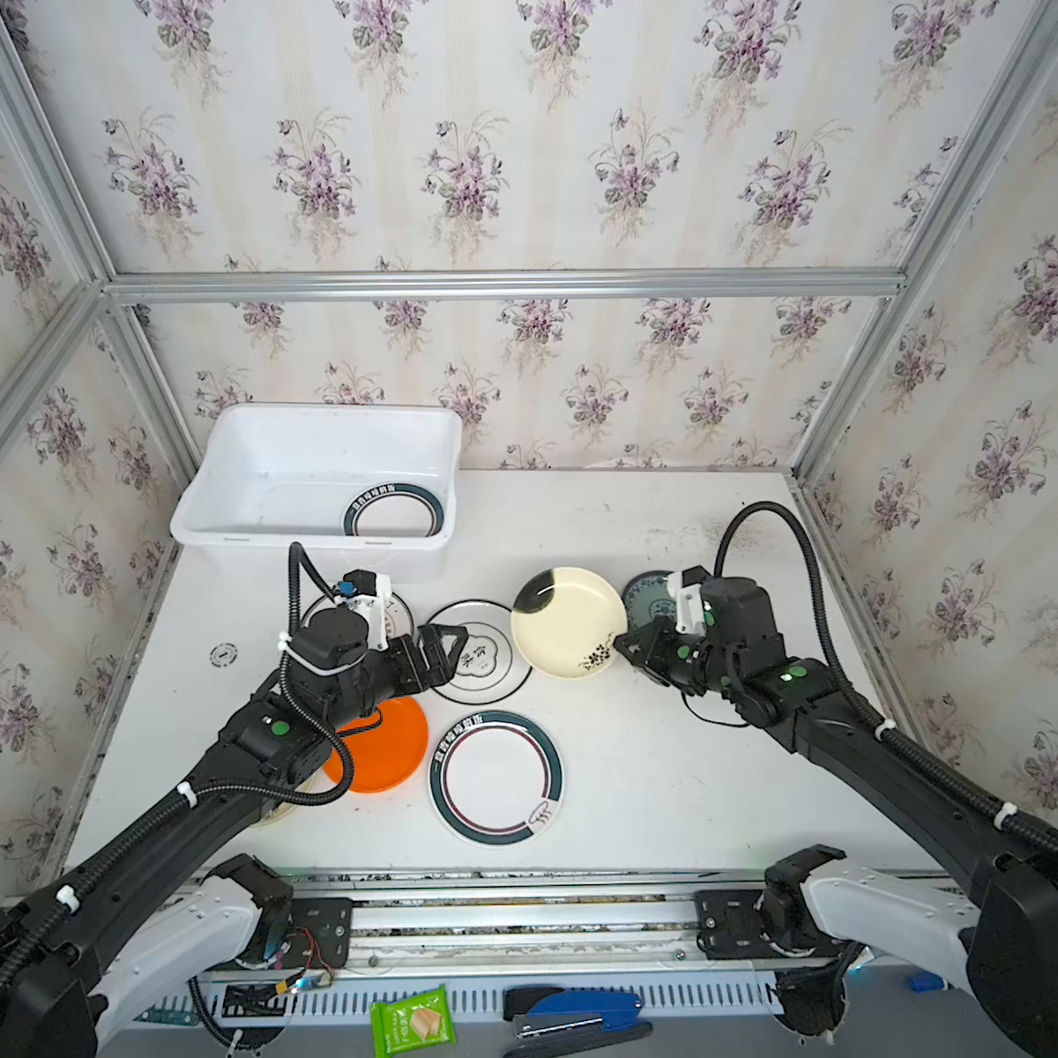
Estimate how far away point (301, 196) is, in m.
0.939
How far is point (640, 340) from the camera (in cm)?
110.9
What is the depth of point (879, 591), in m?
1.088
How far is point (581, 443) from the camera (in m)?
1.253
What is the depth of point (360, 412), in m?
1.150
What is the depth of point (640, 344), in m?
1.113
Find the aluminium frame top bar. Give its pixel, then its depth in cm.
(122, 289), 95.3 cm
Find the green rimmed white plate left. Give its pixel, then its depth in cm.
(496, 778), 85.5 cm
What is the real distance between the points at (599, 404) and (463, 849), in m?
0.786
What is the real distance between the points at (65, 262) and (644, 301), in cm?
86.3
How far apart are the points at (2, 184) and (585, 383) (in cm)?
87.6
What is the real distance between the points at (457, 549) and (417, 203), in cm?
53.8
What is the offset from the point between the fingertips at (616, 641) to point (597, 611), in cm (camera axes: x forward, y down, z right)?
1.7, -3.7, -2.2
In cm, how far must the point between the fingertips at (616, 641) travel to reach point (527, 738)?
18.8
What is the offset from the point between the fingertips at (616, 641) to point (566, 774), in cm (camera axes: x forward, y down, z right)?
1.5, 17.9, -6.3
